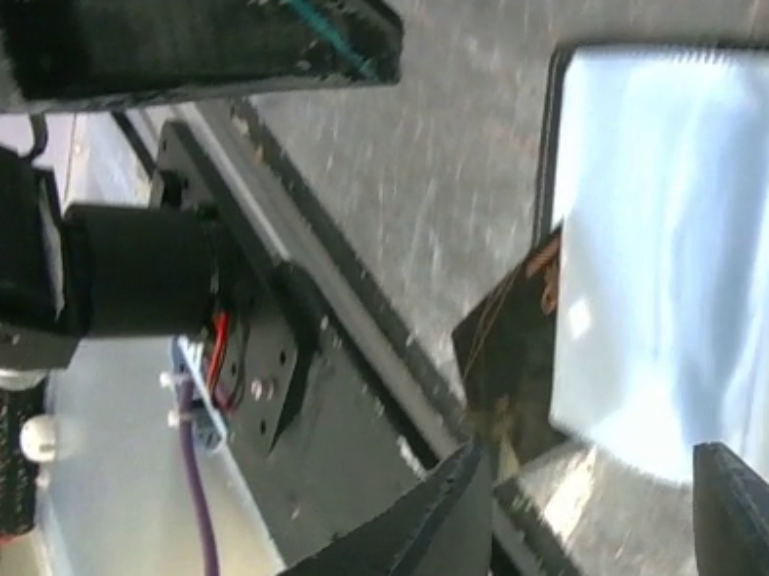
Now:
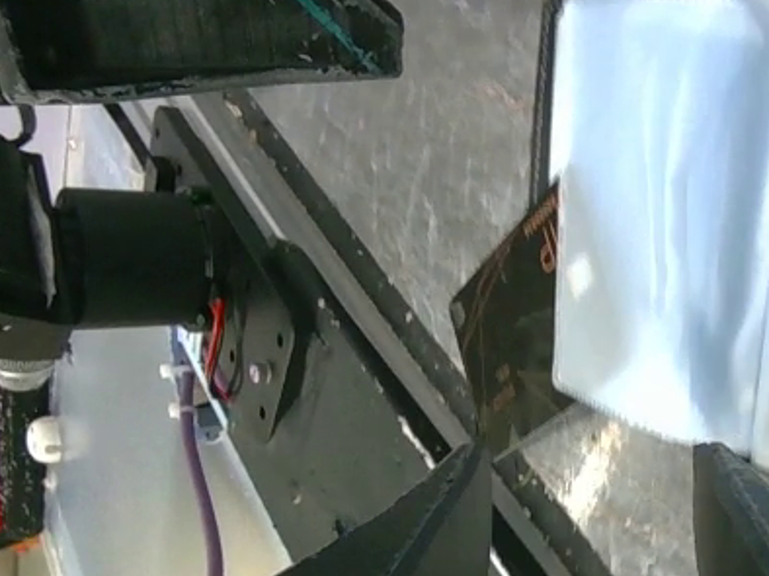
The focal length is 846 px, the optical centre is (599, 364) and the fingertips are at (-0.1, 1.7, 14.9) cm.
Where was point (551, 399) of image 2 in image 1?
[548, 431]
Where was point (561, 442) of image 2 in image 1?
[556, 472]
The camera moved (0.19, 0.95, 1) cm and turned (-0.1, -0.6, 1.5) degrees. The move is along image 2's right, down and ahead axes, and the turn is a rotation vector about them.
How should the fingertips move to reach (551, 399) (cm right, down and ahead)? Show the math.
Same point in image 1: (548, 431)
Lens distortion: small
Without the rotation = (548, 431) rotated by (0.1, 0.6, -1.5) degrees = (559, 431)
Parallax in y = 431 - 399 = 32 px
Pixels from centre = 431 - 364 = 67 px
Depth = (focal length * move down - pixels from centre * move ahead) / parallax = (846 * 0.95 - 67 * 1) / 32 = (803.7 - 67) / 32 = 736.7 / 32 = 23.0 cm
Right of the camera = (x - centre x) * depth / focal length = (551 - 599) * 23.0 / 846 = -1.3 cm
Down from the camera = (y - centre y) * depth / focal length = (399 - 364) * 23.0 / 846 = 1.0 cm
From the fingertips = (right, down, depth) - fingertips = (-1.3, 1.0, 23.0) - (-0.1, 1.7, 14.9) = (-1.2, -0.7, 8.1) cm
Between the fingers? no
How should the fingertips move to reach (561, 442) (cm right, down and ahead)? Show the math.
Same point in image 1: (556, 472)
Lens distortion: small
Without the rotation = (556, 472) rotated by (0.1, 0.6, -1.5) degrees = (568, 471)
Parallax in y = 471 - 442 = 29 px
Pixels from centre = 471 - 364 = 107 px
Depth = (focal length * move down - pixels from centre * move ahead) / parallax = (846 * 0.95 - 107 * 1) / 29 = (803.7 - 107) / 29 = 696.7 / 29 = 24.0 cm
Right of the camera = (x - centre x) * depth / focal length = (561 - 599) * 24.0 / 846 = -1.1 cm
Down from the camera = (y - centre y) * depth / focal length = (442 - 364) * 24.0 / 846 = 2.2 cm
From the fingertips = (right, down, depth) - fingertips = (-1.1, 2.2, 24.0) - (-0.1, 1.7, 14.9) = (-1.0, 0.5, 9.1) cm
Between the fingers? no
